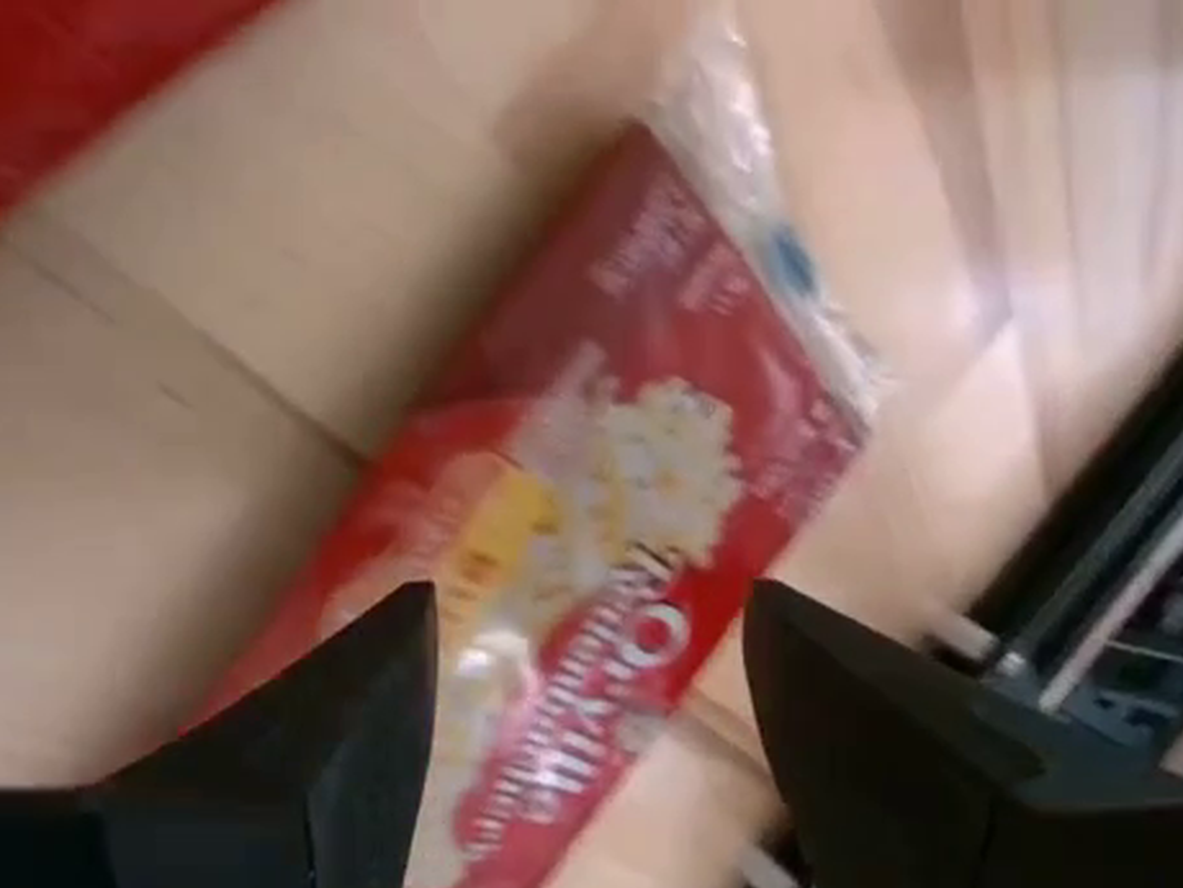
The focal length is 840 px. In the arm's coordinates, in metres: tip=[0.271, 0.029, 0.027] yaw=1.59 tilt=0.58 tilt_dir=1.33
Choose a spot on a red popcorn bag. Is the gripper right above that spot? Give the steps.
Red popcorn bag: at (590, 557)
Going straight down, the gripper lands at: (496, 513)
Gap right in the picture: about 0.019 m
Gap up in the picture: about -0.015 m
Picture right, in the arm's axes = (cos(yaw), sin(yaw)) = (cos(1.59), sin(1.59)) = (-0.019, 1.000)
Picture up, in the arm's axes = (-sin(yaw), cos(yaw)) = (-1.000, -0.019)
Move = gap right * picture right + gap up * picture up = 0.019 * (-0.019, 1.000) + (-0.015) * (-1.000, -0.019) = (0.015, 0.019) m
Goal = tip + move = (0.271, 0.029) + (0.015, 0.019) = (0.286, 0.048) m
Length of the move = sqrt(0.015^2 + 0.019^2) = 0.024 m
Lined up (within 0.02 m)? 0.024 >= 0.02, so no
